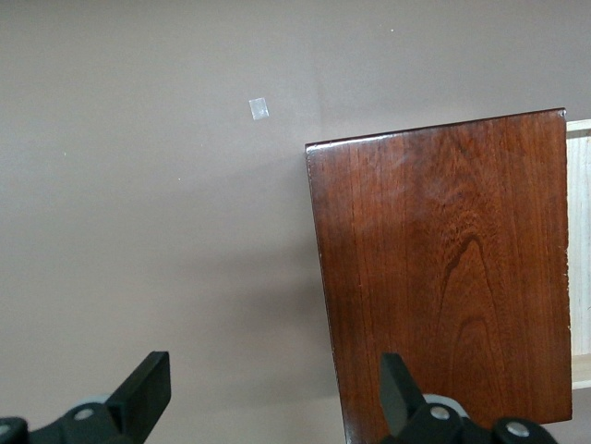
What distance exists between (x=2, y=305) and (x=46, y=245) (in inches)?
5.25

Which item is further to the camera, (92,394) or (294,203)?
(92,394)

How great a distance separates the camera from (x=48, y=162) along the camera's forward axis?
0.560 metres

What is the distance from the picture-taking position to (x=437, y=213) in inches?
14.22

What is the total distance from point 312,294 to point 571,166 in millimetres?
398

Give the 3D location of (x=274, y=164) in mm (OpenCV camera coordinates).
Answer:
(-37, -96, 560)

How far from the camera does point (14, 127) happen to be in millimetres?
552

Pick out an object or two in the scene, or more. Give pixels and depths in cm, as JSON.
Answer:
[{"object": "box", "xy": [443, 268], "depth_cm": 37.0}]

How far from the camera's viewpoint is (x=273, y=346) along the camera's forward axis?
605 mm

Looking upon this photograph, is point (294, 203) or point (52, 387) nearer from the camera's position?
point (294, 203)

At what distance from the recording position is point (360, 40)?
0.532 meters

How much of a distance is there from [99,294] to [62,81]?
33.9cm

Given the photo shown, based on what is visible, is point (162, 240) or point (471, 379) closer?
point (471, 379)

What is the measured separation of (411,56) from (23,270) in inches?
27.85

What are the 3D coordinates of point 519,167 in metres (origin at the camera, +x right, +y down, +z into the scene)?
(0.221, -0.058, 0.354)

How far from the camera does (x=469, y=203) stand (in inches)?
14.17

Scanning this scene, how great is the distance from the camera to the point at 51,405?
2.042ft

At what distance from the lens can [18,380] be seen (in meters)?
0.616
